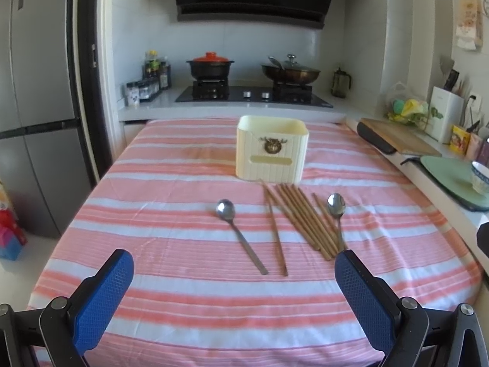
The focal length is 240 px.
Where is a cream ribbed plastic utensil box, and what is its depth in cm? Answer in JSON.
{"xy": [270, 153], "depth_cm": 52.1}
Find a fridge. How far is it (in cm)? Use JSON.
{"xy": [42, 149], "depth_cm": 93.3}
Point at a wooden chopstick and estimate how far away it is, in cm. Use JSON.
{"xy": [268, 200], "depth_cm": 49.6}
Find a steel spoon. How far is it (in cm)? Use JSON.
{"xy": [225, 211], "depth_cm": 44.5}
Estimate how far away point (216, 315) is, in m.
0.276
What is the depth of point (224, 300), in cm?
29.8
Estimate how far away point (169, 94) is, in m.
1.174
